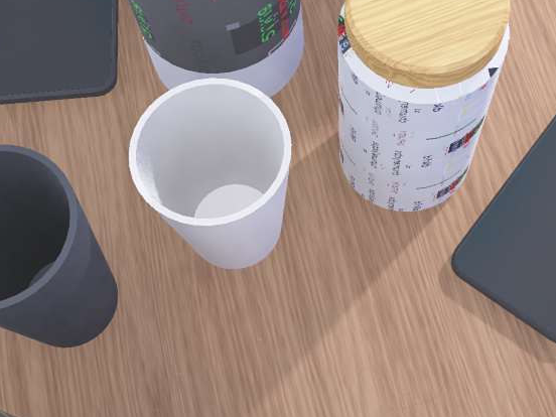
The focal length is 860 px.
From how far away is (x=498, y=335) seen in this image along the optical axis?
41.9 centimetres

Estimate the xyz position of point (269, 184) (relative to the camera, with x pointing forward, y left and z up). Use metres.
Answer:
(0.434, 0.004, 0.012)

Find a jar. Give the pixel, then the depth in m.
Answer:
(417, 79), 0.323 m

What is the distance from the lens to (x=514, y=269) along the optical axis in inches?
16.63

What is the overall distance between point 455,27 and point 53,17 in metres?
0.267

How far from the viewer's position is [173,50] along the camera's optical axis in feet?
1.405

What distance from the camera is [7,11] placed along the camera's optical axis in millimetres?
502

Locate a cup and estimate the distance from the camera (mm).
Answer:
[8, 245], 413 mm

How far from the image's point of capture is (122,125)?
478 millimetres

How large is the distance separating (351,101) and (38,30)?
0.721 feet

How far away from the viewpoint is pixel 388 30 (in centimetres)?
32.5

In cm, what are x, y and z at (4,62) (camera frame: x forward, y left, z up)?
(48.9, 15.5, 8.3)

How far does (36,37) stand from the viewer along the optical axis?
49.4cm

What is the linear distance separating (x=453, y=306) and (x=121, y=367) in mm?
168

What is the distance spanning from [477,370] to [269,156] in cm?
14.5

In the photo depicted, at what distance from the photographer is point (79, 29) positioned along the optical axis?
494mm
